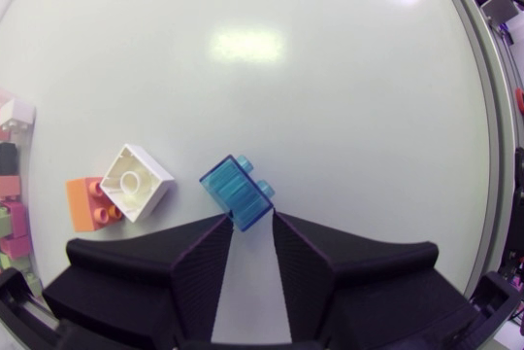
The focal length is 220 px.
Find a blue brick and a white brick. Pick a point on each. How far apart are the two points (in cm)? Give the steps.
Blue brick: at (237, 191), depth ≈ 9.7 cm
White brick: at (135, 182), depth ≈ 11.1 cm
Difference across the image ≈ 5.9 cm
Depth difference = 11.1 - 9.7 = 1.4 cm
Total distance = sqrt(difference across the image^2 + depth difference^2) = sqrt(5.9^2 + 1.4^2) = 6.1 cm
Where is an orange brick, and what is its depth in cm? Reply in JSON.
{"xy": [88, 202], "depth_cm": 9.8}
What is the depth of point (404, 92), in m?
0.13
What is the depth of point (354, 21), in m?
0.14
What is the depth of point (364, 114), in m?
0.13
